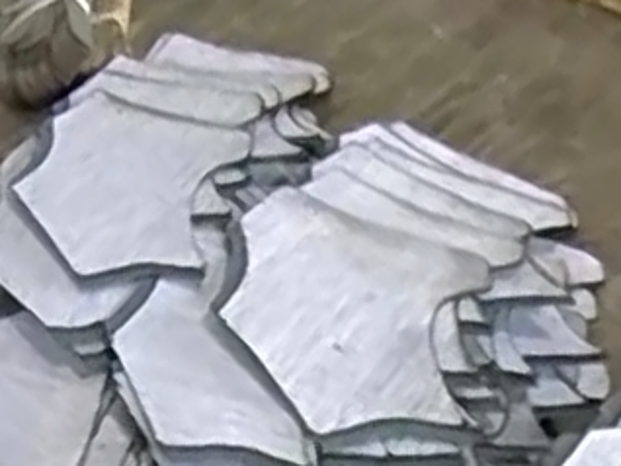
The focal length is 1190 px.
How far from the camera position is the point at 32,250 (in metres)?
0.503

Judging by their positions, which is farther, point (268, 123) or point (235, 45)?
point (235, 45)

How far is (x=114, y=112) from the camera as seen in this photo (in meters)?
0.576

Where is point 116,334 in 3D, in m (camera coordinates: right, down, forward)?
(-0.077, 0.040, 0.469)

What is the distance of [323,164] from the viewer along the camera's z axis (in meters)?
0.557

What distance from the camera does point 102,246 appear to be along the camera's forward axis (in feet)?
1.636

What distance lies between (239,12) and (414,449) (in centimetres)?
36.1

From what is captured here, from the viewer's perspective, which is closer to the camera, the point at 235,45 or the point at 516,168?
the point at 516,168

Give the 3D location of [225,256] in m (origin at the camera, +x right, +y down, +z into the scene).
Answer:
(-0.035, 0.010, 0.492)

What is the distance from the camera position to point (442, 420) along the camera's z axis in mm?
428

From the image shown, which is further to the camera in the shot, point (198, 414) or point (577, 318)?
point (577, 318)

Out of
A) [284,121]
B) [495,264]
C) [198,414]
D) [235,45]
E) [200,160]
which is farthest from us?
[235,45]

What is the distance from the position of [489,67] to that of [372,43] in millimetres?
69

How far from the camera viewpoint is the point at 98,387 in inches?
18.45

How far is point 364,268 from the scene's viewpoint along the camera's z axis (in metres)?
0.486

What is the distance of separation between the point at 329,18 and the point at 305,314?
0.288 metres

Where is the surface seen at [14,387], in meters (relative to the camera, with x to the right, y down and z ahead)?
(-0.119, 0.062, 0.473)

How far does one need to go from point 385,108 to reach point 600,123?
11.0cm

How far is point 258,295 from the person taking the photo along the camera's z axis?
47.2 centimetres

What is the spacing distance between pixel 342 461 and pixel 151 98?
23.1 cm

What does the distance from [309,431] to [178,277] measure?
9.7cm

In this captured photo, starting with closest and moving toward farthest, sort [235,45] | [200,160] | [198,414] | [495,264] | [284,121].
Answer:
[198,414] → [495,264] → [200,160] → [284,121] → [235,45]

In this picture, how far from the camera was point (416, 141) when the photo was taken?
0.604 meters
